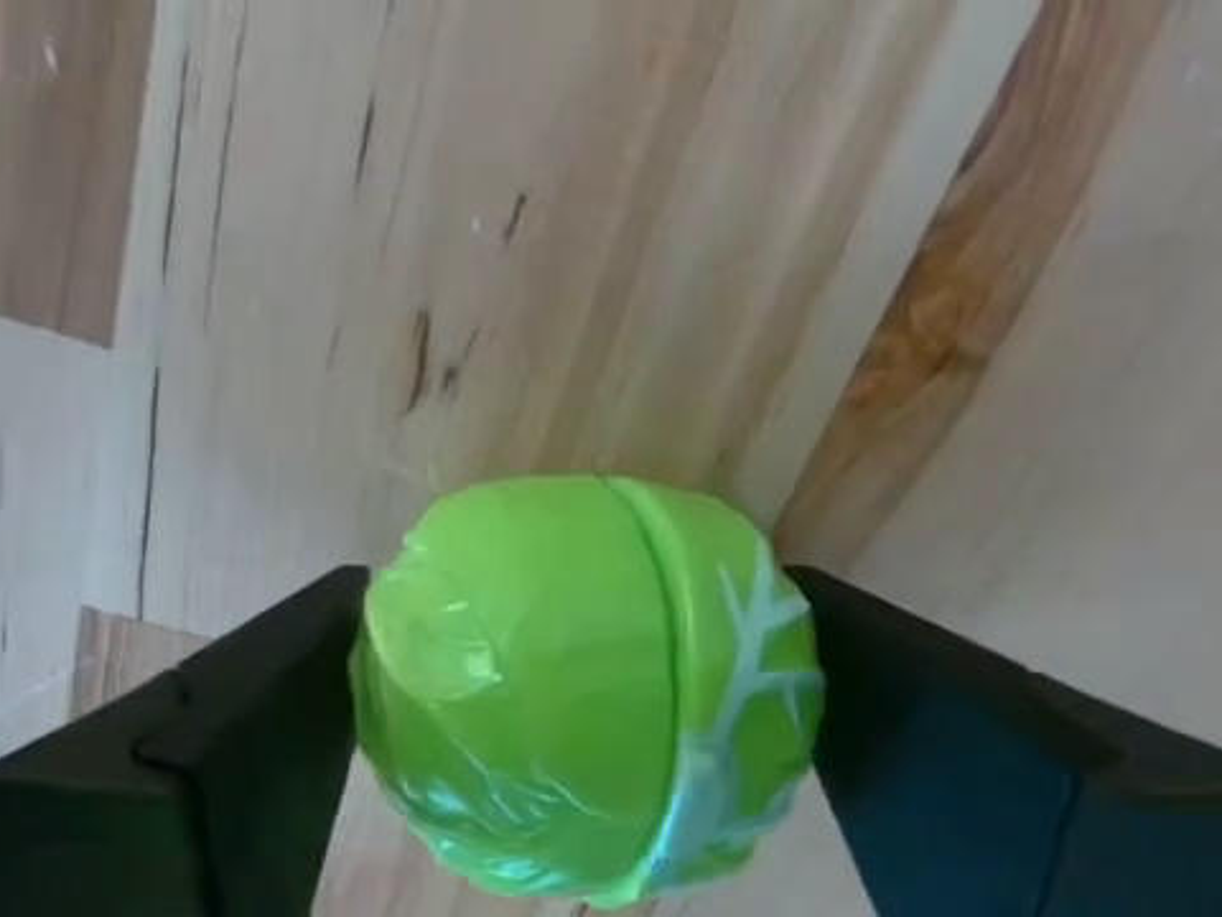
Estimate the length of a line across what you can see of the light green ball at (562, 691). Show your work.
Actual size ≈ 4.8 cm
Endpoints: (355, 691), (821, 691)
Apparent size = 821 - 355 = 466 px
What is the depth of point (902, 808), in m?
0.079
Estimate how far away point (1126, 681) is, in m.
0.119
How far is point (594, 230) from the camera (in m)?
0.094
